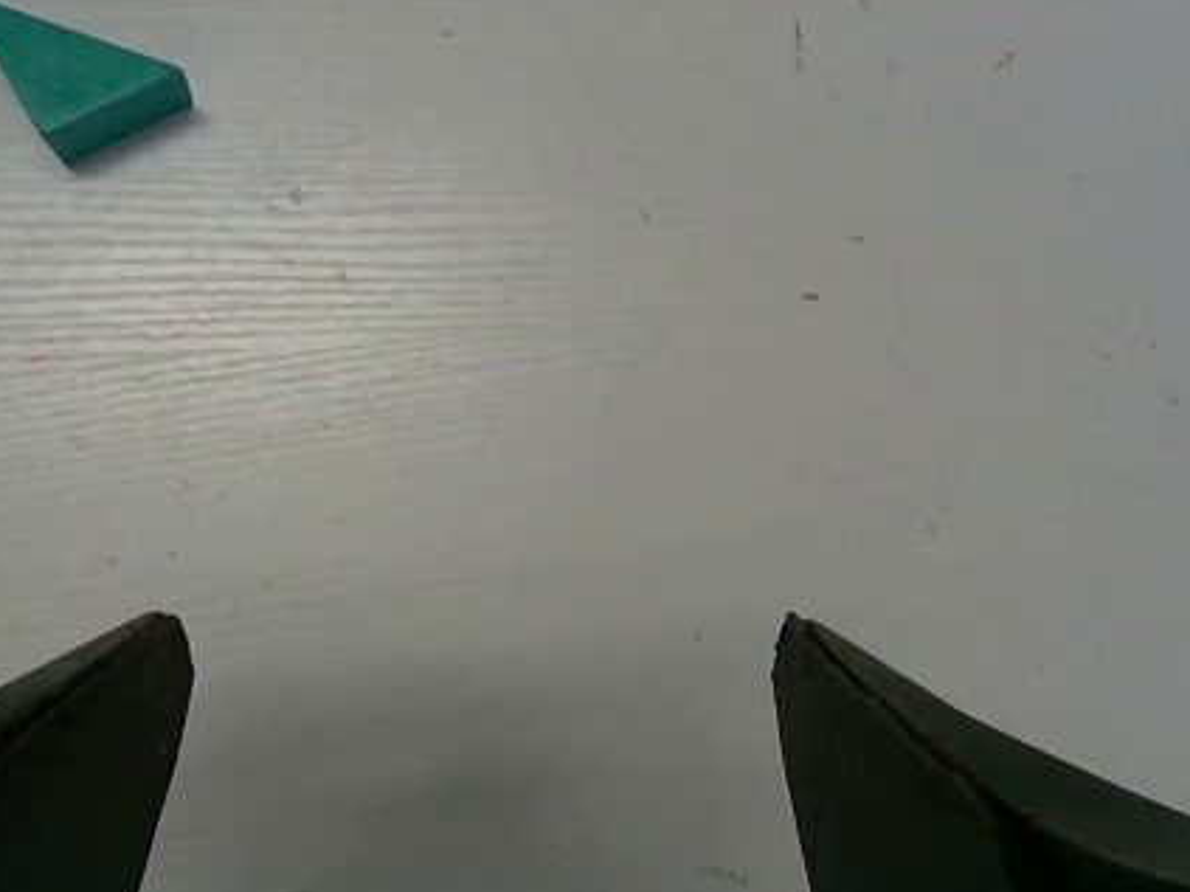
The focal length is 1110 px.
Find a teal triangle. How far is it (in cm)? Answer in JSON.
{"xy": [91, 91], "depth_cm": 24.3}
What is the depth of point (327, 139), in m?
0.276
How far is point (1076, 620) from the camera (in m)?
0.320
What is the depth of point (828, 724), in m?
0.127
